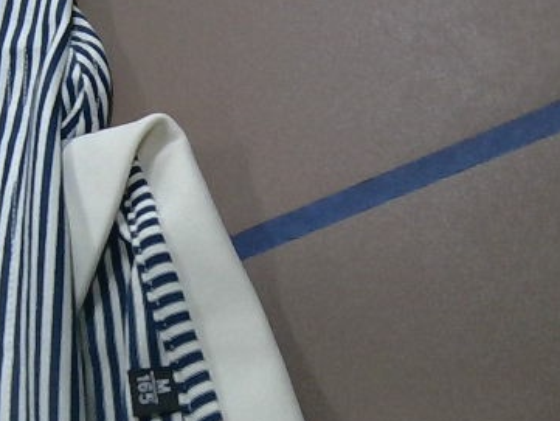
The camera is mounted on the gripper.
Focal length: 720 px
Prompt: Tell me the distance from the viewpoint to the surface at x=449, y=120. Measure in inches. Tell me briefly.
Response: From where the picture was taken, the surface at x=449, y=120 is about 9.2 inches away.

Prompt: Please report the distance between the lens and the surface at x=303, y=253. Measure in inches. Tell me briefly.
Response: The surface at x=303, y=253 appears at a camera distance of 8.9 inches.

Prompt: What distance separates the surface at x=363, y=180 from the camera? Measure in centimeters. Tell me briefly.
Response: The depth of the surface at x=363, y=180 is 23.2 centimeters.

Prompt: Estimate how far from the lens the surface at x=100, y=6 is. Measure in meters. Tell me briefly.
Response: The z-distance from the camera to the surface at x=100, y=6 is 0.304 meters.

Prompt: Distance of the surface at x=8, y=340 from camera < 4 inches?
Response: No

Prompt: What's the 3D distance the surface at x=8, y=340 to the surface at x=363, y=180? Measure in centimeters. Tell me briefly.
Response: Straight-line distance, the surface at x=8, y=340 to the surface at x=363, y=180: 12.1 centimeters.

